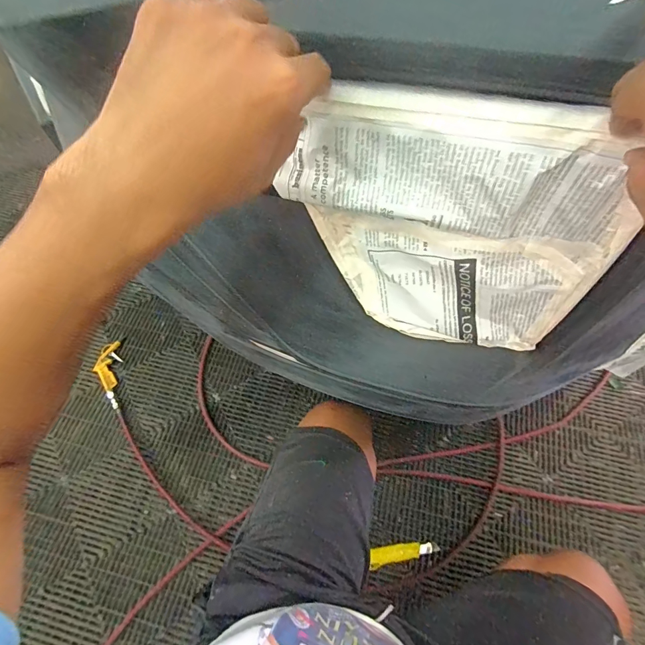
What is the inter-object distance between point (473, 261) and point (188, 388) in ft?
2.95

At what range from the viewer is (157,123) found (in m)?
0.17

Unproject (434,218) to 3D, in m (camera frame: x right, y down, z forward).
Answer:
(0.087, -0.081, 0.296)

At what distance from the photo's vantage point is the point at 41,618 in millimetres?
766

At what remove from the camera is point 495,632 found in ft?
1.78

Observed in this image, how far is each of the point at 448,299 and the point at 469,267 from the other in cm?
5.6

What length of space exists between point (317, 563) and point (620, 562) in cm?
75.1

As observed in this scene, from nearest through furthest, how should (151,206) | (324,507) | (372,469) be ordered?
(151,206)
(324,507)
(372,469)

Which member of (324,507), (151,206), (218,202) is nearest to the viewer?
(151,206)

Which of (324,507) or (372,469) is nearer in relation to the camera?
(324,507)

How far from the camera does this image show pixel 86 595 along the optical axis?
801 mm

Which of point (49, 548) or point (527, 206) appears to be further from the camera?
point (49, 548)

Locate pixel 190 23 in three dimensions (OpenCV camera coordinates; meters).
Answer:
(-0.060, -0.135, 0.169)

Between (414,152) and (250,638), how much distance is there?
1.418 ft

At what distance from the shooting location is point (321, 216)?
361 mm

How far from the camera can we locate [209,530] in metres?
0.88

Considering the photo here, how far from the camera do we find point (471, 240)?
1.038ft

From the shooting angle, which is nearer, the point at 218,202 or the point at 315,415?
the point at 218,202

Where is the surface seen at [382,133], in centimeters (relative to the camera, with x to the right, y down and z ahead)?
(4.2, -13.5, 26.9)

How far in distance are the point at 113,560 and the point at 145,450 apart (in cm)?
23.4

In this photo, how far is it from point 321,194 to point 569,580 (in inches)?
25.31

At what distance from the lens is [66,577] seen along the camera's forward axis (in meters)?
0.81

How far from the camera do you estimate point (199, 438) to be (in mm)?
975
